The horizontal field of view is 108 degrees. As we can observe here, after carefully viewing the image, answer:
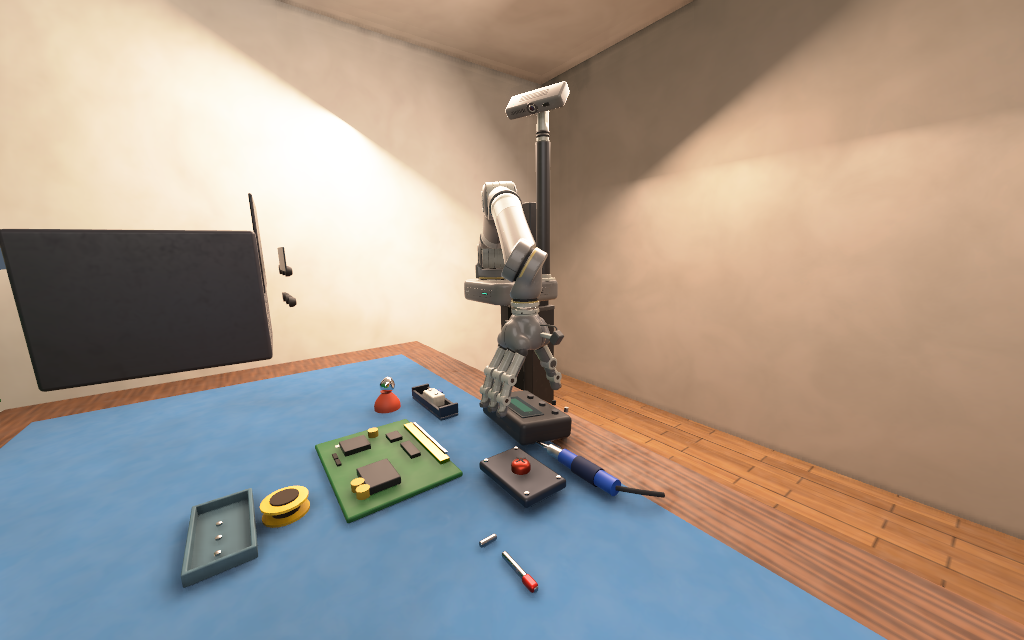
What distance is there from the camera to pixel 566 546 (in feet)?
1.687

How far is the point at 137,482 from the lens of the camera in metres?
0.679

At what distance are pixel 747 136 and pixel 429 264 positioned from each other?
2.160 meters

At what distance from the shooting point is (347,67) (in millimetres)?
2341

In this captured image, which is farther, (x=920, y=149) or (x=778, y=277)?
(x=778, y=277)

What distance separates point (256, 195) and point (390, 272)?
0.885m

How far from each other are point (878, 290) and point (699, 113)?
133.1cm

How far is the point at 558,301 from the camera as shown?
11.150ft

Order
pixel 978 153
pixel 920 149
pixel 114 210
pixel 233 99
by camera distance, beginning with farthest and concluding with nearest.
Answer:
pixel 233 99 → pixel 114 210 → pixel 920 149 → pixel 978 153

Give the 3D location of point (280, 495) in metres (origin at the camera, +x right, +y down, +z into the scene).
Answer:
(-0.366, 0.278, 0.589)

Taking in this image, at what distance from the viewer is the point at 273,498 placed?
22.92 inches

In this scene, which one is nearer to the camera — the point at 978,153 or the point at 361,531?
the point at 361,531

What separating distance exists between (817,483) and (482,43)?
3.279 meters

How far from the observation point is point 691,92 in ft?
7.333

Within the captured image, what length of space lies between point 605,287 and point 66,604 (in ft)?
9.407

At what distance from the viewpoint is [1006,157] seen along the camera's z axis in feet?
4.501

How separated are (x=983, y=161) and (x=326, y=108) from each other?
3.151 meters

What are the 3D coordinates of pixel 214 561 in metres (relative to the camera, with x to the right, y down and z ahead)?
(-0.381, 0.309, 0.477)

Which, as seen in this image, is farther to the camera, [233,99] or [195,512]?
[233,99]

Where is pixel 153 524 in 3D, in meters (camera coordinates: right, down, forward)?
(-0.551, 0.314, 0.572)

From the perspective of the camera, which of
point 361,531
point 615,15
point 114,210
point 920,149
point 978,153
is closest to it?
point 361,531

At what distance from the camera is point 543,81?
3168 mm

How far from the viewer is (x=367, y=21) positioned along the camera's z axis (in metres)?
2.296
